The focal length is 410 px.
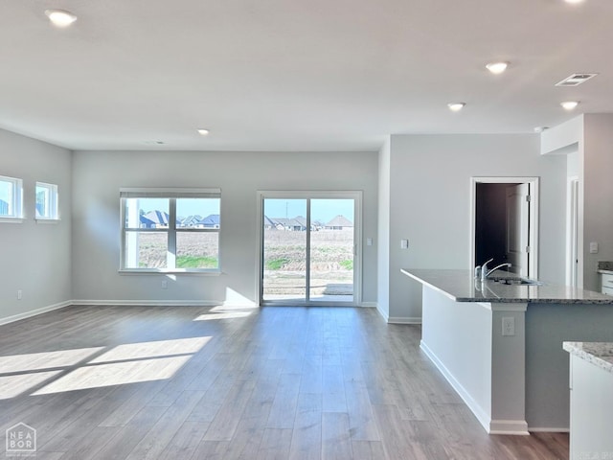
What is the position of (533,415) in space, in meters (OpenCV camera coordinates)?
(1.47, 1.20, 2.68)

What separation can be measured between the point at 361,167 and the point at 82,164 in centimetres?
474

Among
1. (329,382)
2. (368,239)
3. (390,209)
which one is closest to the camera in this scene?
(329,382)

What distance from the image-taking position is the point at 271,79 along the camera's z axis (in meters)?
3.57

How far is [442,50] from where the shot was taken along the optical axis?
9.69ft

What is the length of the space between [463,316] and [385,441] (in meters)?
1.21

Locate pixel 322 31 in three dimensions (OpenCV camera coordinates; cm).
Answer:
(10, -129, 268)

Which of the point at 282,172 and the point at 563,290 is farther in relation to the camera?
the point at 282,172

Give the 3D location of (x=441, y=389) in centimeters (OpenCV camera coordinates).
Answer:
(109, 130, 336)

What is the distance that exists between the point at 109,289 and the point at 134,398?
4.41 m

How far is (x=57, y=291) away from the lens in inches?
264

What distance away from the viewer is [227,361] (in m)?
4.01

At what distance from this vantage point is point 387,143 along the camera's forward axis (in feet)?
19.3

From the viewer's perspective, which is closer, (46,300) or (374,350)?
(374,350)

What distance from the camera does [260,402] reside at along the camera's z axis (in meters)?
3.08

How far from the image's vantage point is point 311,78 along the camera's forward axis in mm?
3545

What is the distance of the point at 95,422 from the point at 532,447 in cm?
277

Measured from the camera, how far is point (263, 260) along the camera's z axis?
7023 millimetres

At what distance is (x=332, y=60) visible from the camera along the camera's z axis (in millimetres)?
3172

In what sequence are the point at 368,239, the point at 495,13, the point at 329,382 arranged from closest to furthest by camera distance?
1. the point at 495,13
2. the point at 329,382
3. the point at 368,239

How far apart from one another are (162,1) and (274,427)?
2668mm

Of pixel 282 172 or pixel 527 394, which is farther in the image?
pixel 282 172

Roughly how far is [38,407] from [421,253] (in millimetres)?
4502
